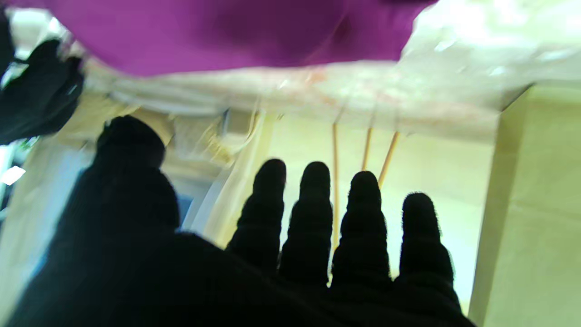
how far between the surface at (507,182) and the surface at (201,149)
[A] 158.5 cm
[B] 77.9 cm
[B] 77.9 cm
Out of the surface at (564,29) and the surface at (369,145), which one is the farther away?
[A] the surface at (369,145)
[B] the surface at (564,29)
[A] the surface at (369,145)
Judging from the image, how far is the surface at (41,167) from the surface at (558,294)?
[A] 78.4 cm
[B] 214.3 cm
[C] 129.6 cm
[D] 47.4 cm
[C] 129.6 cm
